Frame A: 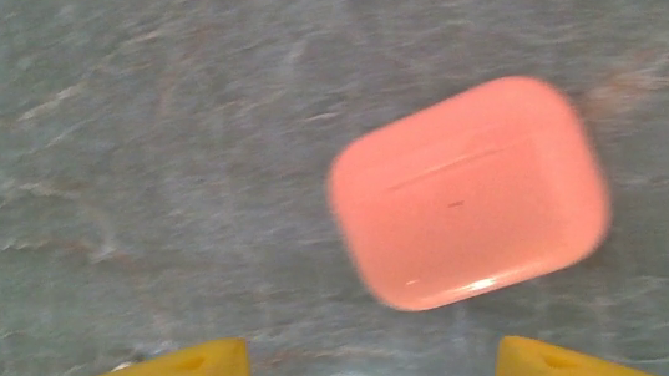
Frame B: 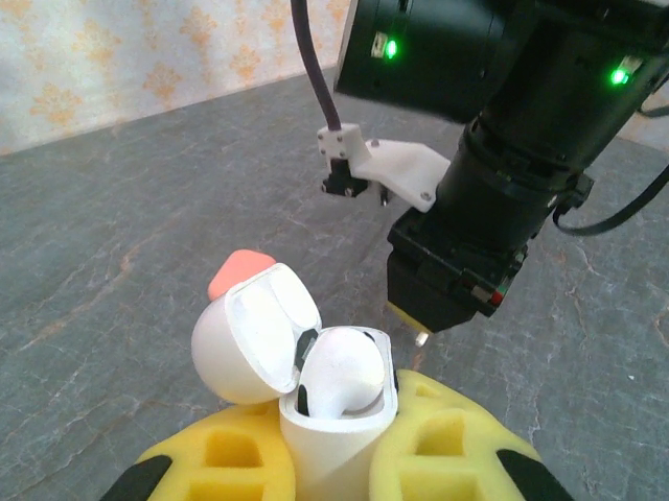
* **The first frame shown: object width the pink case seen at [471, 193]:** 0.06 m
